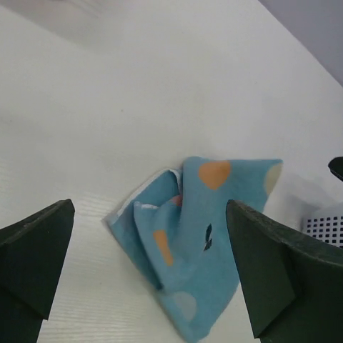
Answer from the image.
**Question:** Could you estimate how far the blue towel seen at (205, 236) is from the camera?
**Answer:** about 14.8in

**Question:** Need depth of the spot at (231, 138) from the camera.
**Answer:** about 18.7in

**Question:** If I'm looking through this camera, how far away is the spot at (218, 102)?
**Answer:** about 18.4in

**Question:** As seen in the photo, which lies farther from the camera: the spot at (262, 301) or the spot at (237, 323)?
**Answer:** the spot at (237, 323)

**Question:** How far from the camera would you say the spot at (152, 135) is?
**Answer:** about 14.8in

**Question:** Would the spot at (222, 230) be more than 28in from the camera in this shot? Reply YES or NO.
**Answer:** NO

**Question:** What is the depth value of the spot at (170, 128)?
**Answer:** about 15.6in

